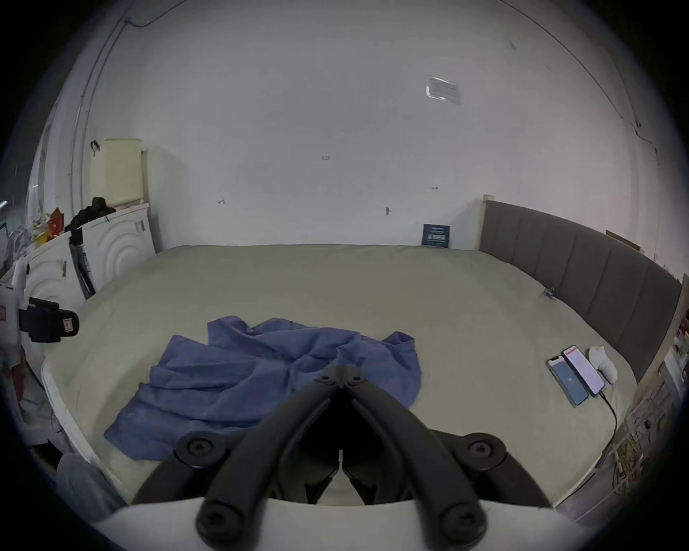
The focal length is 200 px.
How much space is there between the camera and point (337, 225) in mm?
1116

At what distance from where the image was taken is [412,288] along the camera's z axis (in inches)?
24.30

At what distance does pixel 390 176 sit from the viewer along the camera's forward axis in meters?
1.007

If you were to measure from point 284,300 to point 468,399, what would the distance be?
0.484m

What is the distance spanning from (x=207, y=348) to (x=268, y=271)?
16.84 inches

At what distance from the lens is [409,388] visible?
28.2 centimetres

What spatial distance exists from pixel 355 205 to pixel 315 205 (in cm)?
21.4

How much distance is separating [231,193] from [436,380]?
1.290 m

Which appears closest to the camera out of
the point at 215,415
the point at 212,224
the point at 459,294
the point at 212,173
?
the point at 215,415

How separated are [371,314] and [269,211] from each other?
89.8cm

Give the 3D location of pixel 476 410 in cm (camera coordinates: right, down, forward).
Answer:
(21.2, 21.7, 23.7)

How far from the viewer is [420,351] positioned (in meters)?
0.373

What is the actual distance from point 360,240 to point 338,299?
2.182 ft

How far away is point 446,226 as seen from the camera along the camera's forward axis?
1.112m

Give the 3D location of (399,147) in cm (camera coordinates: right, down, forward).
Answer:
(29.7, -69.2, 93.9)

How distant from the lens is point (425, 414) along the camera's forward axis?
0.247 m

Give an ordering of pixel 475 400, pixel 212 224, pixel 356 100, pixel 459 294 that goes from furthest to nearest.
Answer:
1. pixel 212 224
2. pixel 356 100
3. pixel 459 294
4. pixel 475 400

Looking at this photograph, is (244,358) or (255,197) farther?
(255,197)

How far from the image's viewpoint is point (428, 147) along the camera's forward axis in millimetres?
932

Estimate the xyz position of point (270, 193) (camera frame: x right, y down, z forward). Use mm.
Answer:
(-419, -463, 1038)

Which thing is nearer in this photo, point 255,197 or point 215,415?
point 215,415

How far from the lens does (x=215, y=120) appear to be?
82.6 centimetres
